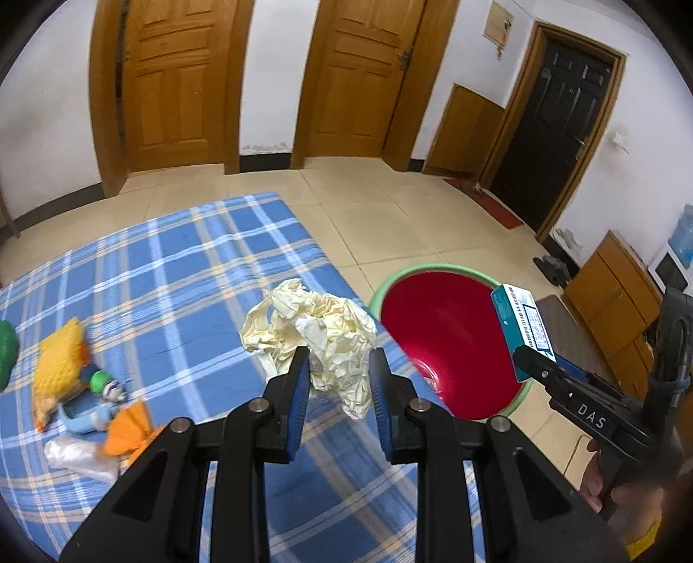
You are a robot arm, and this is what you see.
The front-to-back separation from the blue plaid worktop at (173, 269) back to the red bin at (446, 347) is 23 cm.
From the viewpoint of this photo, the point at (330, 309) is 13 cm away.
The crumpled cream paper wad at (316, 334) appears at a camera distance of 11 cm.
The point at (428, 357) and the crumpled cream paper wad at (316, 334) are 46 cm apart.
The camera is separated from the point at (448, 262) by 130 cm.
